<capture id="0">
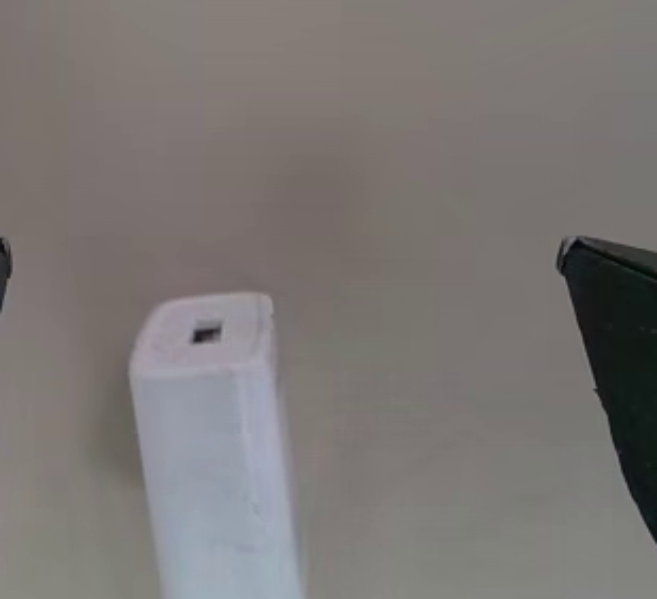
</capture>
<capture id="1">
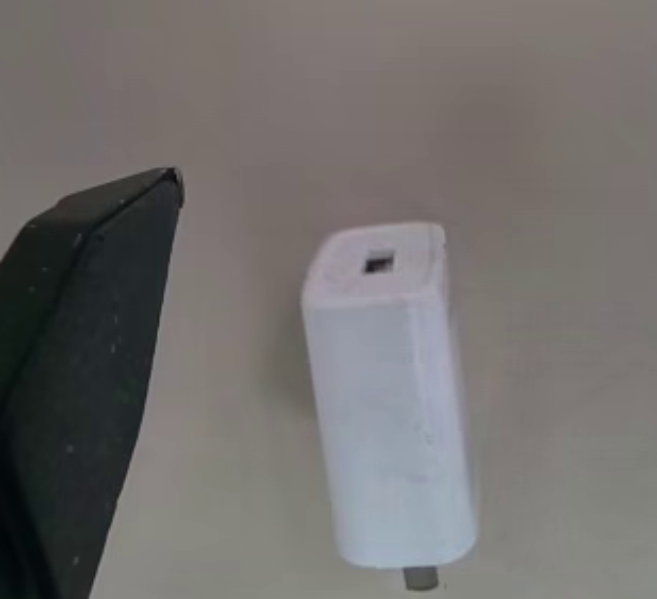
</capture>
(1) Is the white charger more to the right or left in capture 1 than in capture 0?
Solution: Right
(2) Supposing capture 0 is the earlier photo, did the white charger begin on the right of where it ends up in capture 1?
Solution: No
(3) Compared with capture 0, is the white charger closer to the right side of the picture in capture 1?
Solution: Yes
